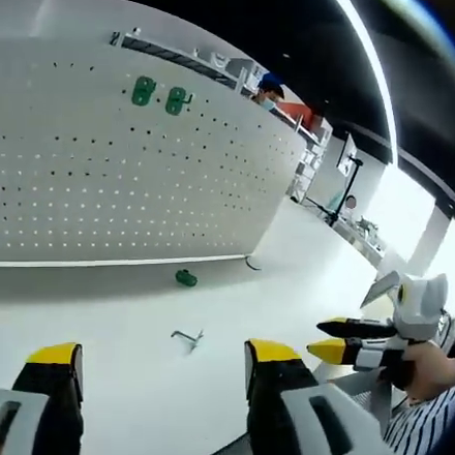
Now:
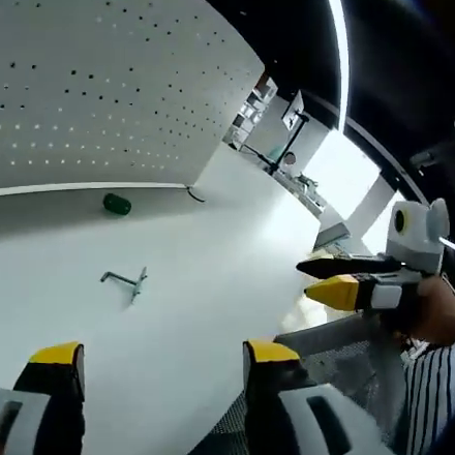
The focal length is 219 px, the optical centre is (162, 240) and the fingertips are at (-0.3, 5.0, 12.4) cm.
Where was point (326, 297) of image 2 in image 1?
[321, 353]
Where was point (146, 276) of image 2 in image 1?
[203, 335]
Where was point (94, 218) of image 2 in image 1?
[167, 289]
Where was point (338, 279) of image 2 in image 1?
[333, 342]
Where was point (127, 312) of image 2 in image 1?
[186, 360]
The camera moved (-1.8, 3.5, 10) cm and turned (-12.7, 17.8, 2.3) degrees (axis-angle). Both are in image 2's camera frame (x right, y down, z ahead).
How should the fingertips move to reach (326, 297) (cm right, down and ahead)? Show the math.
In image 1: (321, 353)
Lens distortion: too large to triangulate
Estimated depth ≈ 13.8 cm
Right of the camera ≈ 13.4 cm
Down from the camera ≈ 4.6 cm
From the fingertips = (right, down, depth) − fingertips = (13.4, 4.6, 13.8) − (-0.3, 5.0, 12.4) = (13.7, -0.4, 1.4) cm
Is that point where the fingertips would close? no
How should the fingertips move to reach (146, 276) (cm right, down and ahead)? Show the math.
In image 1: (203, 335)
Lens distortion: too large to triangulate
Estimated depth ≈ 25.8 cm
Right of the camera = (x − centre x) × depth ÷ focal length = (146 − 162) × 25.8 ÷ 219 = -1.9 cm
Down from the camera = (y − centre y) × depth ÷ focal length = (276 − 240) × 25.8 ÷ 219 = 4.2 cm
From the fingertips = (right, down, depth) − fingertips = (-1.9, 4.2, 25.8) − (-0.3, 5.0, 12.4) = (-1.6, -0.8, 13.4) cm
Is that point where the fingertips would close? no
